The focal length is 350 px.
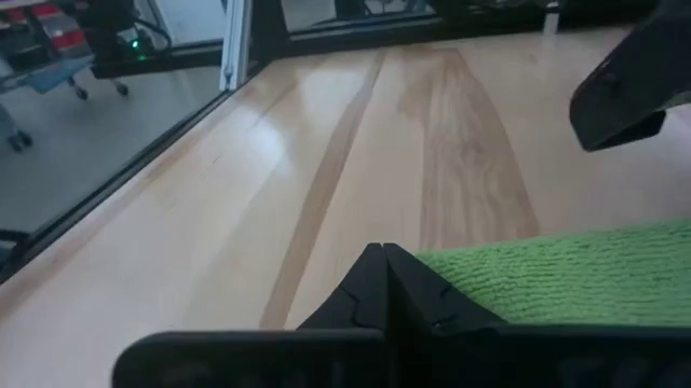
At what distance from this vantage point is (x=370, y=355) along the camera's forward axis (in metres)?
0.034

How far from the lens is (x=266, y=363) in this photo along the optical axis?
0.035m

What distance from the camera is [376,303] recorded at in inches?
2.62

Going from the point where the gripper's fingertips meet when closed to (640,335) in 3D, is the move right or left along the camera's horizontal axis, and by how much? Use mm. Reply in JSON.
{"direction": "right", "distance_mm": 18}

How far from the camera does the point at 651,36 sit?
10.3 cm

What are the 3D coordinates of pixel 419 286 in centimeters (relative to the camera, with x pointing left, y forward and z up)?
(-1.6, 7.5, -1.9)

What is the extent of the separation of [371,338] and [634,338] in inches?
1.04

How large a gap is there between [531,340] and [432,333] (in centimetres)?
2.6

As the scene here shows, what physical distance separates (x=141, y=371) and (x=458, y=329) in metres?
0.045

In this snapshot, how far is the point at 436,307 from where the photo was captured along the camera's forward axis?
0.215 feet

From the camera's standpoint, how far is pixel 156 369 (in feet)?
0.116

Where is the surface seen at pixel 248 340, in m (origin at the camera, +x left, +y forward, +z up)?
(0.010, 0.034, -0.014)

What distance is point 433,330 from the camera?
0.193 ft

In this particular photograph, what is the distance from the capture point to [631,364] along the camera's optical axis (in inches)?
1.36

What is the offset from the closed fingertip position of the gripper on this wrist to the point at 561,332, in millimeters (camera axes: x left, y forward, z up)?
(-11, -74, 5)

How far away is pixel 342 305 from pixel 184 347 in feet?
0.117

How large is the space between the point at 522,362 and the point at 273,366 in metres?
0.025

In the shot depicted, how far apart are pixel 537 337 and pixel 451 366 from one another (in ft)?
0.066

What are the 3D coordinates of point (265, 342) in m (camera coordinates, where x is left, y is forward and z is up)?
(0.008, 0.034, -0.014)

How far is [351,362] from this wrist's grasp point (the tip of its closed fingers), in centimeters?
7.5

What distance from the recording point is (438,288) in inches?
2.92
